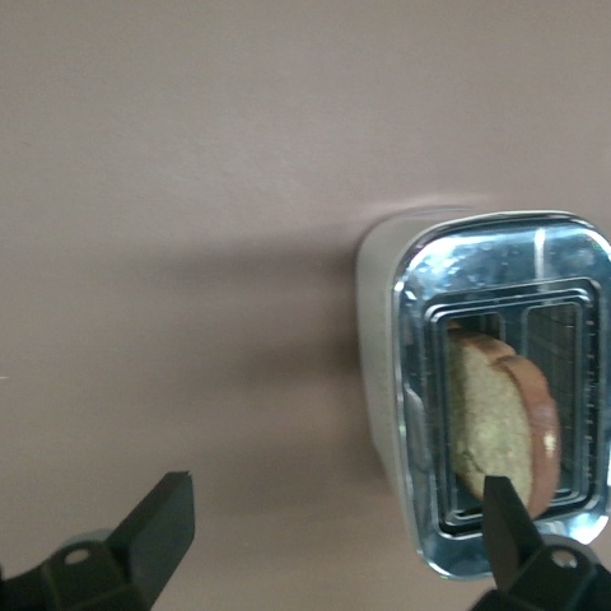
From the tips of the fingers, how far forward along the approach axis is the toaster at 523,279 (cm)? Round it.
14
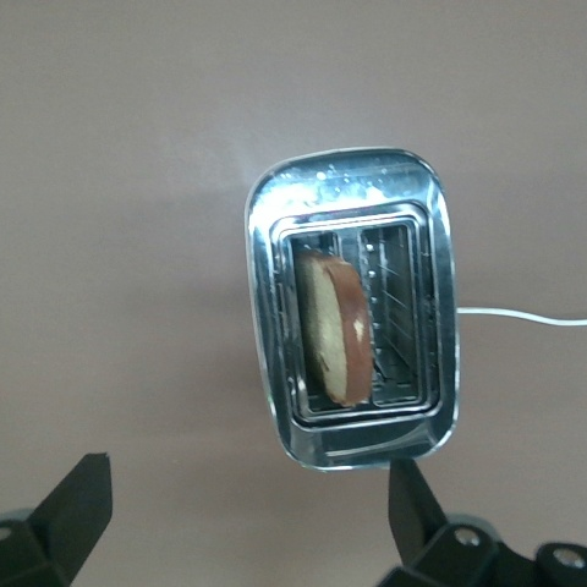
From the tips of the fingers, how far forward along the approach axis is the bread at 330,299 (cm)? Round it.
16
